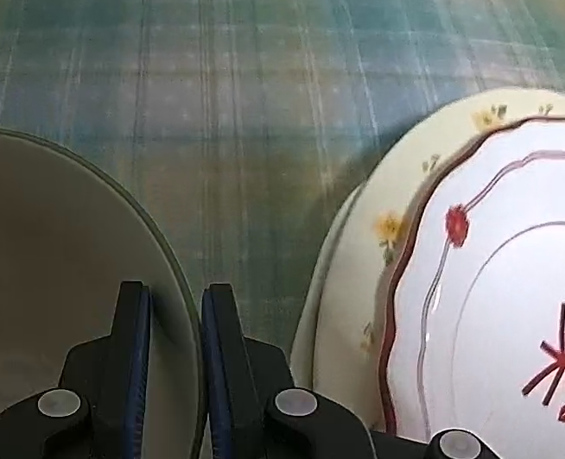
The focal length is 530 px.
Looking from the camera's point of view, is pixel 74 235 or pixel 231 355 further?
pixel 74 235

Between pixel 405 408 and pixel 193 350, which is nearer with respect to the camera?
pixel 193 350

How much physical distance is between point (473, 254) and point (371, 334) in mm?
49

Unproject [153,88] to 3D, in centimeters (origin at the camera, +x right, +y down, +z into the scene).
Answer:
(-5.4, -6.0, 21.7)

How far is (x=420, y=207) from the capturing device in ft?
0.529

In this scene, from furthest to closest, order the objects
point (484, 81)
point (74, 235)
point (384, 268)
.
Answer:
1. point (484, 81)
2. point (384, 268)
3. point (74, 235)

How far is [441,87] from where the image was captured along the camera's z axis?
0.241m

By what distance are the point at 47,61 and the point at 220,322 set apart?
0.171 metres

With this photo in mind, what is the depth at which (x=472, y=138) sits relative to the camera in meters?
0.179

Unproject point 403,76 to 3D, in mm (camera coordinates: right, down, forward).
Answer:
(59, -70, 240)

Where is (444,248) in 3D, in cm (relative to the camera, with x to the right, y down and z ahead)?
(4.9, 0.7, 15.7)

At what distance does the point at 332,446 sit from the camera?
7.5 centimetres

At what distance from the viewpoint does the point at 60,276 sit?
0.139 metres

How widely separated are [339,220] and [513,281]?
71 mm

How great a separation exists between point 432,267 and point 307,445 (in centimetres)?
8.9

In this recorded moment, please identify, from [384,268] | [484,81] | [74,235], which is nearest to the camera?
[74,235]

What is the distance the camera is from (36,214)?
0.130 metres

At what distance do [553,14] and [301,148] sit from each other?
200mm

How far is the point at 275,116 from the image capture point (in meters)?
0.221

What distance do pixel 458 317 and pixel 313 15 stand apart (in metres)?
0.160

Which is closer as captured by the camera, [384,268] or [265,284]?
[384,268]

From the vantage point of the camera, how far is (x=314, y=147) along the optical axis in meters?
0.218

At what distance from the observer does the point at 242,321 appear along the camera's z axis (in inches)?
7.41
